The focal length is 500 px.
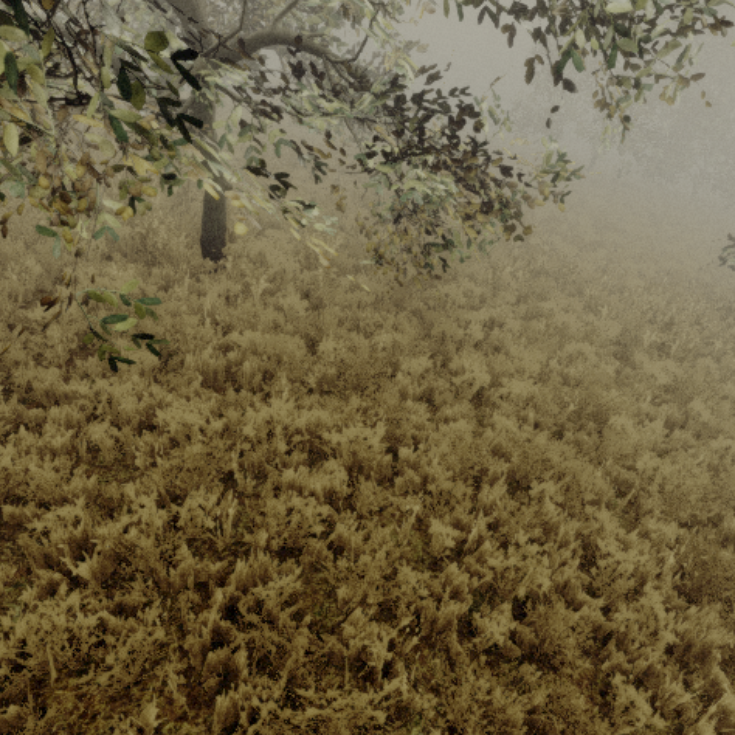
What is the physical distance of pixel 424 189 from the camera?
580 centimetres

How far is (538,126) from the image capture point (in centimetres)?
3267

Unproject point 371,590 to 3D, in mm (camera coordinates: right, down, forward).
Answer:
(41, 1776, 3830)

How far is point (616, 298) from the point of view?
11.5 metres

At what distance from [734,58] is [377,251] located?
30749 mm

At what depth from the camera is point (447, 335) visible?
25.8ft

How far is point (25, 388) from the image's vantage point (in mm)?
5748

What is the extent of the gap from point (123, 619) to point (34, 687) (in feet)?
2.02

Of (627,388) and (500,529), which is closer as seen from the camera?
(500,529)

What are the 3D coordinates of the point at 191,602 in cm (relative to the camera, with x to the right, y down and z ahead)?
(-136, 184, 388)

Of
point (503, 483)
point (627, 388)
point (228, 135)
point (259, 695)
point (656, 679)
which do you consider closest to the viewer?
point (259, 695)

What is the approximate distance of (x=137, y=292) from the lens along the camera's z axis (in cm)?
702

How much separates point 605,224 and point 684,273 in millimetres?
4538

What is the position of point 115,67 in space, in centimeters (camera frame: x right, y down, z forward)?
(-351, -421, 775)

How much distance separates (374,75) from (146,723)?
51.4 ft

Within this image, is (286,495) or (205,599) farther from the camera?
(286,495)

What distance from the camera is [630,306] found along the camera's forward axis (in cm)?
1142

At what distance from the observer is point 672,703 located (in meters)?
3.53

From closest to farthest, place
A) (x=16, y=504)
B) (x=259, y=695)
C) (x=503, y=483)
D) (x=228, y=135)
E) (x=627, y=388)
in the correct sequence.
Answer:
1. (x=259, y=695)
2. (x=16, y=504)
3. (x=503, y=483)
4. (x=228, y=135)
5. (x=627, y=388)

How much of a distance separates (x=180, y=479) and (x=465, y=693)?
3.00m

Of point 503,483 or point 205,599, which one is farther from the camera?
point 503,483

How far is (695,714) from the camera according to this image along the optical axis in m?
3.52
